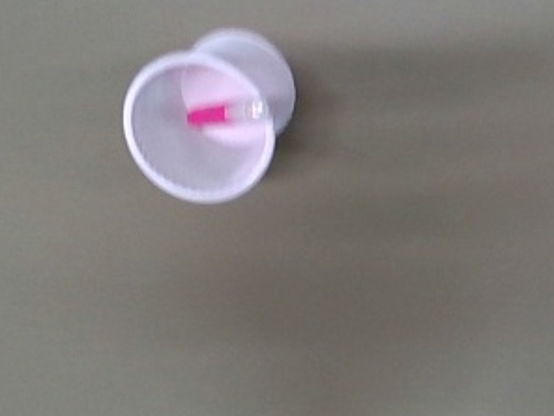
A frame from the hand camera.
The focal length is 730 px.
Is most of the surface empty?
Yes, most of the surface is bare.
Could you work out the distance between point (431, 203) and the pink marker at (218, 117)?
Best guess: 167 millimeters.
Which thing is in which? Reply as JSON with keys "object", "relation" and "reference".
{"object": "slim pink and whitish object", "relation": "in", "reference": "pale cup-like container"}
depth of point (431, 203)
About 531 millimeters.
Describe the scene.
A pale, whitish cup-like container with a round opening sits on a plain grey-brown surface, with a round pale part visible behind its rim. A slim bright pink and whitish object is in it. The rest of the surface is empty, with soft shadows.
